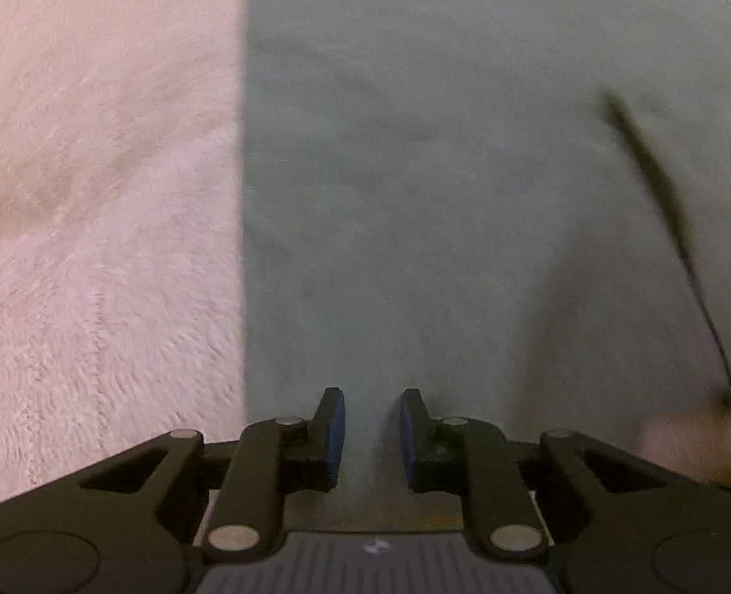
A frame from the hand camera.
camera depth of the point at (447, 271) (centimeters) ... 19.1
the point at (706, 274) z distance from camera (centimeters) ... 21.2
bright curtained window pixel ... bright curtained window not found
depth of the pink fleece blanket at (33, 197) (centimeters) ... 18.0
